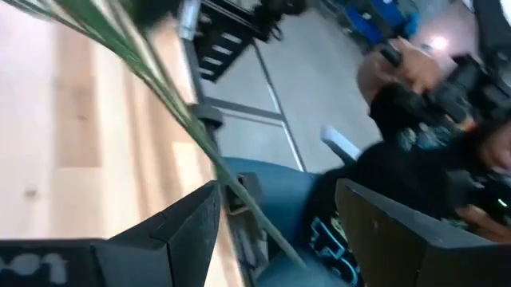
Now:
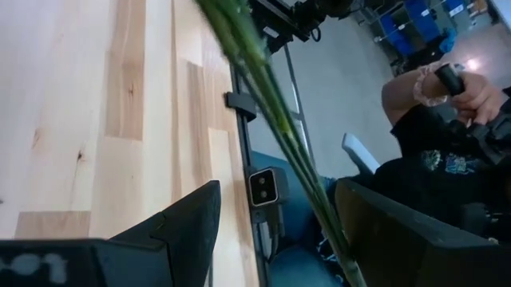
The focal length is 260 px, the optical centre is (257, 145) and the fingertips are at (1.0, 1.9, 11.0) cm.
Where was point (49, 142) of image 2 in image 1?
out of view
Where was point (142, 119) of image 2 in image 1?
[98, 145]
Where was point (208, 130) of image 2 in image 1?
[173, 144]
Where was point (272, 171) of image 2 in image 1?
[243, 177]
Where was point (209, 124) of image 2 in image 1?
[173, 139]
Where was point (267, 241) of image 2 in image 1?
[250, 248]
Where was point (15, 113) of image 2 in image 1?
out of view
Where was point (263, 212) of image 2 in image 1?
[242, 219]
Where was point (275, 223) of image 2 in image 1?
[254, 229]
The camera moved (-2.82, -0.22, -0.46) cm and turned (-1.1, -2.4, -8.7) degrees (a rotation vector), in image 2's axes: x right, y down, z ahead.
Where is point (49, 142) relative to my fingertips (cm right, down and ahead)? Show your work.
In image 1: out of view, so can't triangulate
Depth ≈ 22.0 cm
Right of the camera ≈ -17.9 cm
Down from the camera ≈ -0.3 cm
From the fingertips = (right, down, depth) - fingertips = (-17.9, -0.3, 22.0) - (1.0, 1.9, 11.0) = (-18.9, -2.2, 11.0) cm
Would the fingertips close on that exact spot? no
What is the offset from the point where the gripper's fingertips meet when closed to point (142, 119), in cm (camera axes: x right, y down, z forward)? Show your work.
In image 1: (98, 145)
Lens distortion: small
With the camera's turn undone = (98, 145) rotated by (1.1, 2.4, 8.7) degrees = (115, 117)
Shift in x = 115 - 142 = -27 px
Pixels from centre = 115 - 257 = -142 px
Depth = (focal length × move right - pixels from centre × move ahead) / shift = (260 × (-2.82) - (-142) × (-0.46)) / (-27) = (-733.2 - 65.32) / (-27) = -798.52 / (-27) = 29.6 cm
Right of the camera = (x - centre x) × depth / focal length = (142 - 257) × 29.6 / 260 = -13.1 cm
Down from the camera = (y - centre y) × depth / focal length = (119 - 145) × 29.6 / 260 = -3.0 cm
From the fingertips = (right, down, depth) - fingertips = (-13.1, -3.0, 29.6) - (1.0, 1.9, 11.0) = (-14.1, -4.9, 18.6) cm
Would the fingertips close on that exact spot? no
